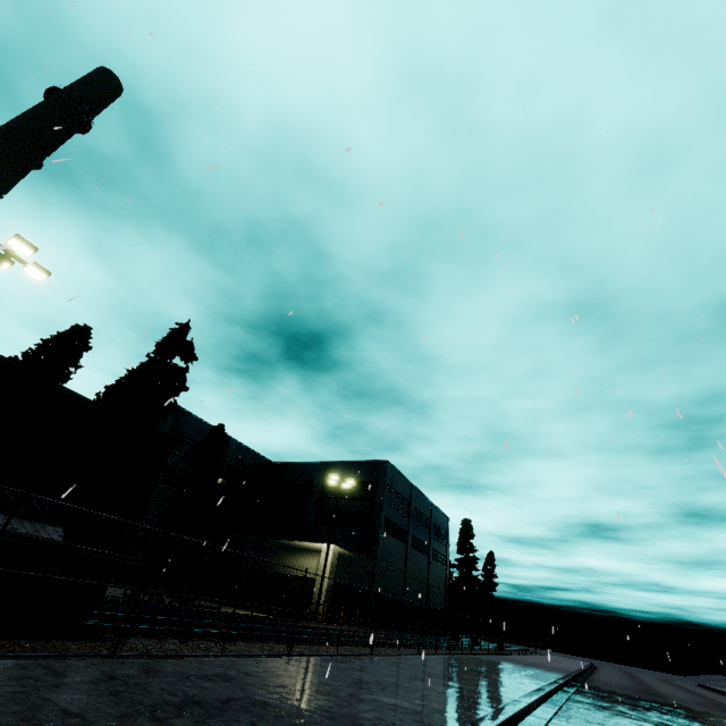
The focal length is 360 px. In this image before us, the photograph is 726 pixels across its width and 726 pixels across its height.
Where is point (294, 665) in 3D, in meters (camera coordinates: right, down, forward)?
(-1.59, 7.00, 8.41)

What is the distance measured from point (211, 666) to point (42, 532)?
3979 mm

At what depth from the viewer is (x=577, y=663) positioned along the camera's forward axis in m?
41.6

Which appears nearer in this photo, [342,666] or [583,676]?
[342,666]

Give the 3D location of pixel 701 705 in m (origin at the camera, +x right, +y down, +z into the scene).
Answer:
(19.36, 19.55, 20.75)

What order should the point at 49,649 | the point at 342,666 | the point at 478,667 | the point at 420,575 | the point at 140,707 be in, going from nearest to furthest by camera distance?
the point at 140,707 < the point at 49,649 < the point at 342,666 < the point at 478,667 < the point at 420,575

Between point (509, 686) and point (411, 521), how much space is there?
33.2 metres

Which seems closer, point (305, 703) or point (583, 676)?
point (305, 703)

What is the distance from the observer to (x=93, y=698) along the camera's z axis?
4141 millimetres

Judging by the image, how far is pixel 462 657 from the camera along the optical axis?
1958 cm

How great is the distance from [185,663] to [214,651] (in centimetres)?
234

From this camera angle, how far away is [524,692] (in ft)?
35.3

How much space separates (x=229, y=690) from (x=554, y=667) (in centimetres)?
2986

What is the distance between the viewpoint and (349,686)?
7.19m

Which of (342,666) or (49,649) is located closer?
(49,649)

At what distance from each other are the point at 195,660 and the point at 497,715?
5876 mm

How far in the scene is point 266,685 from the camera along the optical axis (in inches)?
240

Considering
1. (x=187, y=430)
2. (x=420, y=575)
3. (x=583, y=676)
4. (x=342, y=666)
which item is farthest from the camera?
(x=420, y=575)

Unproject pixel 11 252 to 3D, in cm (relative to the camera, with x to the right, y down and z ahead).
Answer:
(-1241, -391, 1284)

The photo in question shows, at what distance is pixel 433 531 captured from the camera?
5106 centimetres

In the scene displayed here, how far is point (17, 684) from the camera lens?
4133 mm

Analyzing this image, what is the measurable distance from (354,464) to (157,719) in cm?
3865

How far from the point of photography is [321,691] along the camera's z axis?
6402mm
